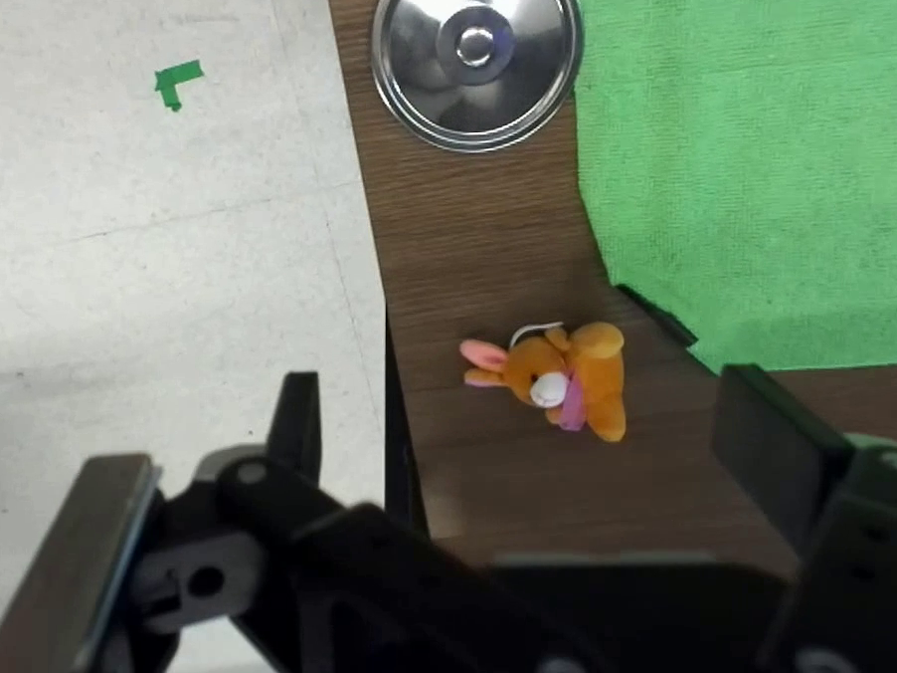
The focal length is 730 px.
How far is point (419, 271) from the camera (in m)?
0.392
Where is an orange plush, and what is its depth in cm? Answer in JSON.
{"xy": [559, 367], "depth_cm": 36.8}
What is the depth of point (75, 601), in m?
0.086
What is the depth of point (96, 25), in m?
1.072
